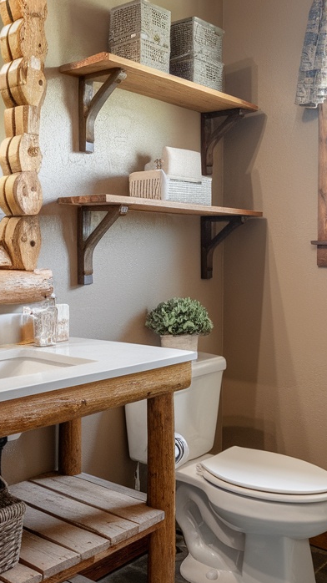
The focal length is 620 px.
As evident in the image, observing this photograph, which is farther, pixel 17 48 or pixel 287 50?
pixel 287 50

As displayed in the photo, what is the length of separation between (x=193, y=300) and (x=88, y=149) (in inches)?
30.8

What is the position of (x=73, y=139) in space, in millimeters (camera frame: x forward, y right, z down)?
(2130, -312, -529)

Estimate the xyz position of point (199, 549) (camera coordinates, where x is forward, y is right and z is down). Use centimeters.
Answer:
(228, 13, 93)

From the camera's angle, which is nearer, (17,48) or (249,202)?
(17,48)

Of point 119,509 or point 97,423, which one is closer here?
point 119,509

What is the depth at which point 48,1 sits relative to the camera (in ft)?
6.63

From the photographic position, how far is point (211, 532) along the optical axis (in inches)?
89.0

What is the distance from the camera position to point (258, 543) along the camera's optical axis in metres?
2.09

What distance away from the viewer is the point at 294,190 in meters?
2.67

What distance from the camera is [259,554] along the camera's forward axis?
2091 mm

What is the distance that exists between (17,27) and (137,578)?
190cm

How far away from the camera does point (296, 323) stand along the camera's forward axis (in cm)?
269

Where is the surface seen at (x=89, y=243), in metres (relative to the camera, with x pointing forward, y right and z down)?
(2.12, -0.26, -0.17)

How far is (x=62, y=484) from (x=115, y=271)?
79 centimetres

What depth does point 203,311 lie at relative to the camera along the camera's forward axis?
244 cm

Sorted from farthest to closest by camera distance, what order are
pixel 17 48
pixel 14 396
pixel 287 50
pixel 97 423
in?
pixel 287 50 > pixel 97 423 > pixel 17 48 > pixel 14 396

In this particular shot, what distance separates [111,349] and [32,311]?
291mm

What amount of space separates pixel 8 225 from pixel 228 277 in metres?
1.30

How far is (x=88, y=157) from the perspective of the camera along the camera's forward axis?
86.1 inches

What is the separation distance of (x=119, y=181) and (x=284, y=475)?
1.20 meters

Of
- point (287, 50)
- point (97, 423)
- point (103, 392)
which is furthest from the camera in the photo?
point (287, 50)

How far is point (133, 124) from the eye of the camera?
7.85ft
